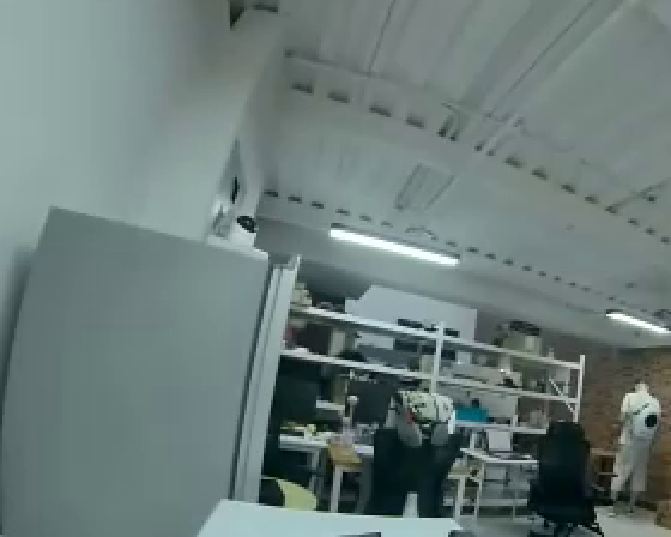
Input: Depth comparison between pixel (195, 339) and pixel (204, 111): which is farther?
1) pixel (204, 111) 2) pixel (195, 339)
Output: 1) pixel (204, 111)
Input: does pixel (192, 149) sit further than 300 cm away from the lens
1) No 2) Yes
Output: 1) No
Input: Measure how far pixel (257, 406) and pixel (204, 111) are from each other.
1) 129.1 cm 2) 223.9 cm
Output: 1) 129.1 cm
Input: How far away from the viewer does pixel (197, 286) sit?
1) 18.6 cm 2) 75.2 cm 3) 37.4 cm 4) 9.3 cm
Output: 2) 75.2 cm
Input: Is pixel (87, 272) nearer than 200 cm to the camera or not?
1) No 2) Yes
Output: 2) Yes
Input: Range to pixel (257, 406)?
1) 22.1 cm 2) 48.2 cm 3) 71.2 cm 4) 32.6 cm
Output: 3) 71.2 cm
Input: Tell me the distance from the viewpoint to pixel (94, 243).
1) 71.3 cm 2) 116.3 cm
Output: 1) 71.3 cm
Input: how far pixel (197, 286) from pixel (87, 272)
1) 22.5 cm 2) 34.5 cm 3) 53.1 cm
Output: 1) 22.5 cm
